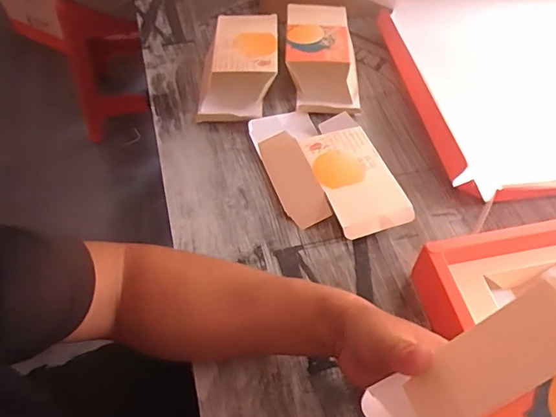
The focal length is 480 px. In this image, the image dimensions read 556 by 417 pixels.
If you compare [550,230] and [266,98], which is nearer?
[550,230]

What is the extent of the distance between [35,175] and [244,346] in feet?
4.940

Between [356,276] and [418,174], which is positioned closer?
[356,276]

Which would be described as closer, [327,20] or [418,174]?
[418,174]

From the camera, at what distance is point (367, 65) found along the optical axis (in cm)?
70.6

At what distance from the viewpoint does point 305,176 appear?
55.5 cm

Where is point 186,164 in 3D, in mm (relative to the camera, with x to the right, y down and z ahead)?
(-112, -53, 590)

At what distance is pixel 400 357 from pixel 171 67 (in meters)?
0.545

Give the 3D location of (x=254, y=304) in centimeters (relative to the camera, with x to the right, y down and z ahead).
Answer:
(-2.1, 8.2, 41.4)

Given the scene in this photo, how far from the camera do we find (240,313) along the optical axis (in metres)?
0.414

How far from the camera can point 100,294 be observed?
1.287 ft

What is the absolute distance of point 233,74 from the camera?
2.047ft

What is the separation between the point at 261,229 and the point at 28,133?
1428mm

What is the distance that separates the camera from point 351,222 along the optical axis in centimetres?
52.0

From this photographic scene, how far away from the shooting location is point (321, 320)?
0.397 meters

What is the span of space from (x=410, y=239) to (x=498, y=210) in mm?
110

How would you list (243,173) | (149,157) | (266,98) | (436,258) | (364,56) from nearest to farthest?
(436,258)
(243,173)
(266,98)
(364,56)
(149,157)

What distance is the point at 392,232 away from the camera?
531 millimetres

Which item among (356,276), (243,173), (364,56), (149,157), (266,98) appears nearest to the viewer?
(356,276)

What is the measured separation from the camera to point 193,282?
421 millimetres

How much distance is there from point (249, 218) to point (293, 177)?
7.2 centimetres

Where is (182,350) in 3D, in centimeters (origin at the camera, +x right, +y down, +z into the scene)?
(-8.3, 12.5, 42.3)

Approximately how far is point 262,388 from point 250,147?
0.962 ft
